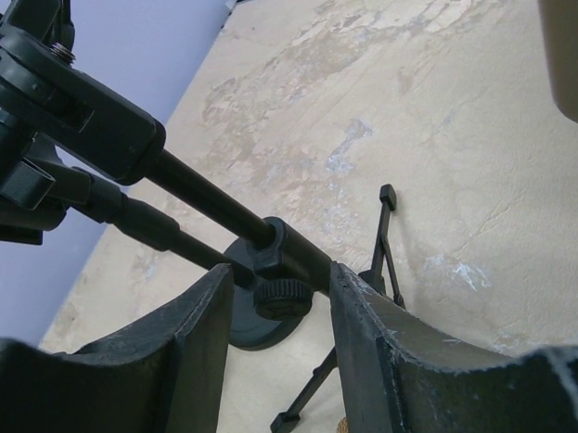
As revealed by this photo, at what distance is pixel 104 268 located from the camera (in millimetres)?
527

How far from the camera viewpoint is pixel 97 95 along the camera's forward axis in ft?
0.316

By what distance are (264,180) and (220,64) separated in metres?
0.276

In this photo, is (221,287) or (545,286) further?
(545,286)

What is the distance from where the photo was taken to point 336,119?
15.85 inches

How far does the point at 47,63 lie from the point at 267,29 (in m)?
0.534

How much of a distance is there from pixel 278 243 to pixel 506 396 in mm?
118

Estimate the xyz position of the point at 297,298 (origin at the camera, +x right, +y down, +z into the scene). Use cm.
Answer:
(0.3, 3.1, 15.4)

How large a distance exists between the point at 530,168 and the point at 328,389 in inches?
8.00

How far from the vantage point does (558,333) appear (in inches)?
8.67

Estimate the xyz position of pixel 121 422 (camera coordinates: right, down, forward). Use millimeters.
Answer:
(-22, 27, 51)

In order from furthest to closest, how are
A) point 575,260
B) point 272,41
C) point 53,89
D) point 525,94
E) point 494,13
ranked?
point 272,41 > point 494,13 > point 525,94 > point 575,260 > point 53,89

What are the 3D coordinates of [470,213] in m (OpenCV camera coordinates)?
(0.125, -0.002, 0.279)

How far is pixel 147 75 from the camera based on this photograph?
65.0 centimetres

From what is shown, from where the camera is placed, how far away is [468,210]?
281 millimetres

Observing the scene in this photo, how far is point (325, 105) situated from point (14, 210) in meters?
0.314

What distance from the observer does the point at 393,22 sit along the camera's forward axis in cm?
42.1

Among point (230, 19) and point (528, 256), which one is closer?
point (528, 256)

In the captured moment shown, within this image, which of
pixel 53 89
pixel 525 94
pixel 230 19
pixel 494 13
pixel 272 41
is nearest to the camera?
pixel 53 89

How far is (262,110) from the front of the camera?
483 millimetres

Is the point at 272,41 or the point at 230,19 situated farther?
the point at 230,19

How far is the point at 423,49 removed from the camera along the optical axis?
0.378 metres

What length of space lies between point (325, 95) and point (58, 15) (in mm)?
326
